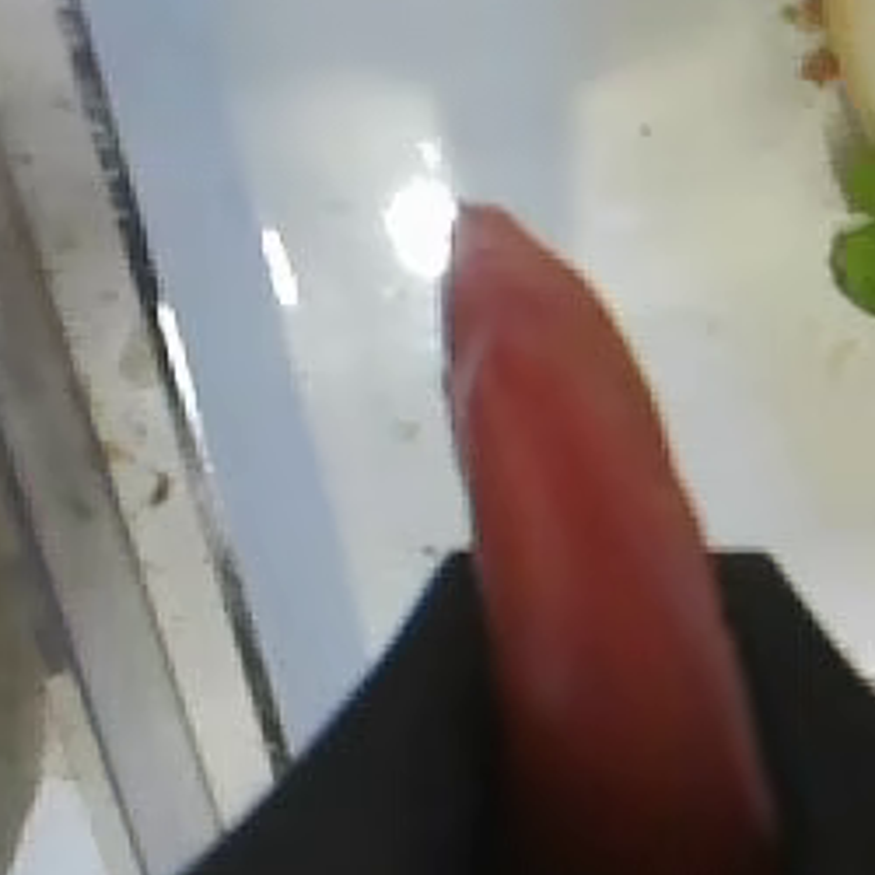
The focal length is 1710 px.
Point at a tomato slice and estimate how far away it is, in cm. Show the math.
Location: (645, 859)
Endpoints: (501, 705), (741, 684)
Size in pixels = √((741 - 501)² + (705 - 684)²) = 241 px
Real size ≈ 1.3 cm
Depth = focal length × real size / size in pixels = 1710 × 1.3 / 241 = 9.2 cm
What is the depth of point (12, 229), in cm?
21.1
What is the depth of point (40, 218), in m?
0.211
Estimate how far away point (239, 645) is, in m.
0.232
